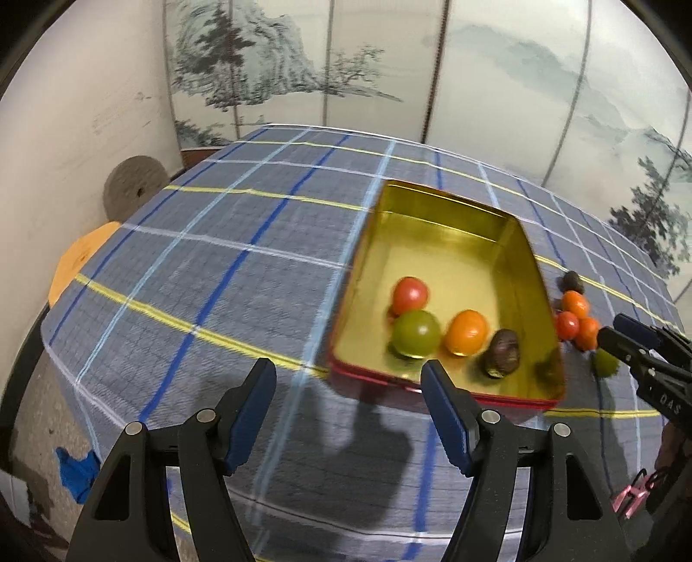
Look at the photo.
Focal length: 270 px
[request] Find the depth of the dark brown fruit @ (502, 352). [mm] Roughly is fine. Digits only.
[reply] 177
[request] Depth to the green fruit @ (416, 333), please. [mm] Roughly is fine. Digits only.
[reply] 181
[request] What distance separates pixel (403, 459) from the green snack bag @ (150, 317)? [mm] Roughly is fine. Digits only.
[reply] no green snack bag in this image
